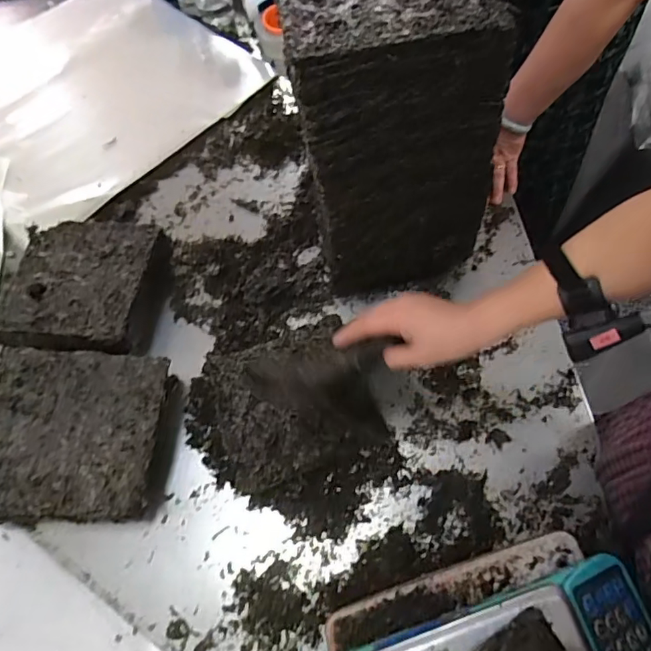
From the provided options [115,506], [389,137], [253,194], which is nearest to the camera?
[389,137]

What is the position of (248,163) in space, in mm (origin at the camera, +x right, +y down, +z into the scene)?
(-137, -291, 882)

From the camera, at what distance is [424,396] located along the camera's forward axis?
2.225 feet

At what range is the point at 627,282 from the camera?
41.7cm

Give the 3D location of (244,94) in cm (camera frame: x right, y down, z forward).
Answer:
(-15.8, -45.5, 95.6)

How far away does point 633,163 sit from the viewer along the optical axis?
0.958m

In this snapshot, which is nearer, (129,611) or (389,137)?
(389,137)

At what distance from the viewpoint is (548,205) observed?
3.432 feet

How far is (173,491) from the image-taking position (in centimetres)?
66.9

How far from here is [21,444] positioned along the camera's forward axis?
0.632 m

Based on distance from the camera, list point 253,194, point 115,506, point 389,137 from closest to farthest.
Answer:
point 389,137, point 115,506, point 253,194

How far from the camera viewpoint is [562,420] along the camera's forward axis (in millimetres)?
649

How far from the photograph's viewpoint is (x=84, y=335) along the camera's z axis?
0.698m

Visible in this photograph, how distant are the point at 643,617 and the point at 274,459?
1.309ft

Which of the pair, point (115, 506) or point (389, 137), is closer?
point (389, 137)

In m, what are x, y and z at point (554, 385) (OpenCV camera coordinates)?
(0.308, 0.079, 0.667)

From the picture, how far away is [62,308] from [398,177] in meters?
0.496

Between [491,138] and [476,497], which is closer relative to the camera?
[491,138]

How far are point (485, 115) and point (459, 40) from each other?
95 millimetres

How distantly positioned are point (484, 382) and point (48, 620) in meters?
0.583

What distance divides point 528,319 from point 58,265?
65.1 cm

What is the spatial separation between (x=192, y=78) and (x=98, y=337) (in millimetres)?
577

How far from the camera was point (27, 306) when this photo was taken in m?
0.723
